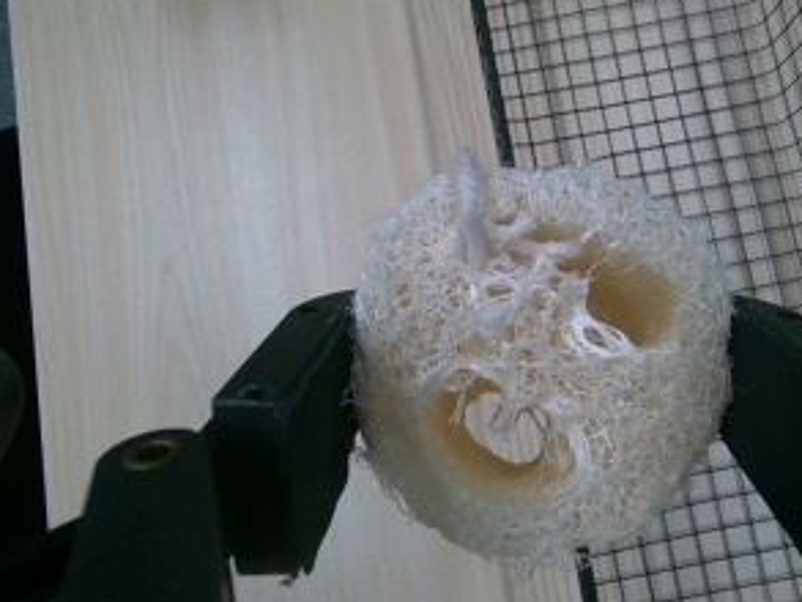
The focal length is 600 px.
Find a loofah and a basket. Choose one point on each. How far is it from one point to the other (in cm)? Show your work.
Loofah: at (543, 307), depth ≈ 7.6 cm
Basket: at (688, 72), depth ≈ 30.2 cm
Difference across the image ≈ 14.9 cm
Depth difference = 30.2 − 7.6 = 22.6 cm
Distance = √(difference across the image² + depth difference²) = √(14.9² + 22.6²) = 27.1 cm
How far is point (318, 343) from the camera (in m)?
0.078
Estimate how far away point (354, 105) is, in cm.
30.6
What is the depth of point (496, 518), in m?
0.076
